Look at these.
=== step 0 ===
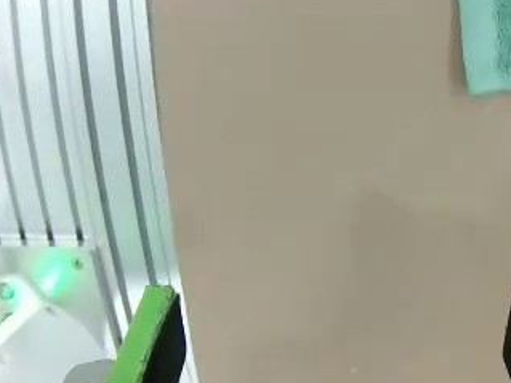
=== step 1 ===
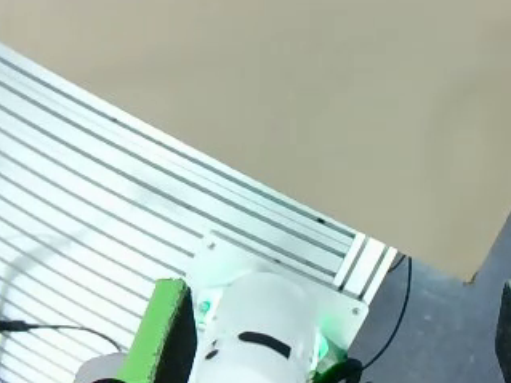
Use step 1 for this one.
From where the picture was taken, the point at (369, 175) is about 0.600 m away.
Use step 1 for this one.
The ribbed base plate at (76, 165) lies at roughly 0.778 m from the camera.
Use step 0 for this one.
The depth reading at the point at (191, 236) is 0.314 m.
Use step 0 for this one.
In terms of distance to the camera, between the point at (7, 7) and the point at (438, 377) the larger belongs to the point at (7, 7).
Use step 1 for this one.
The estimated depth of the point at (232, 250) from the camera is 0.770 m.
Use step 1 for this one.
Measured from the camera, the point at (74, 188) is 0.785 m away.
